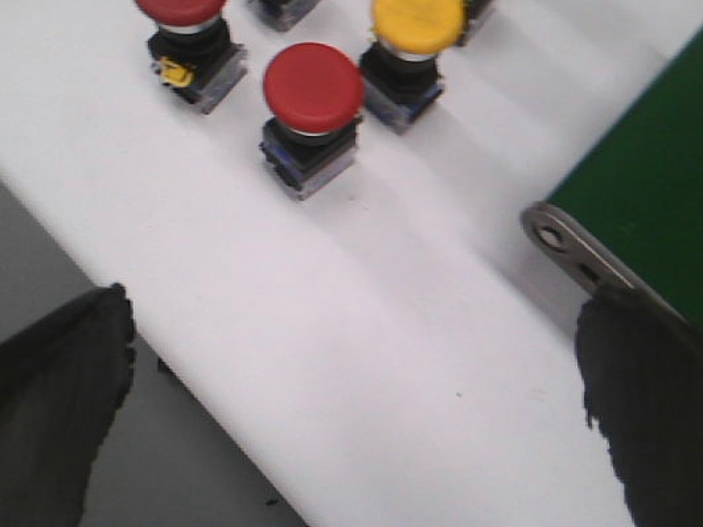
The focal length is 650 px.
Which sideways move, left or right, lines the gripper up with the yellow button near x=416, y=11?
right

To steer the gripper away from the yellow button near x=416, y=11, which vertical direction in the image is correct?
down

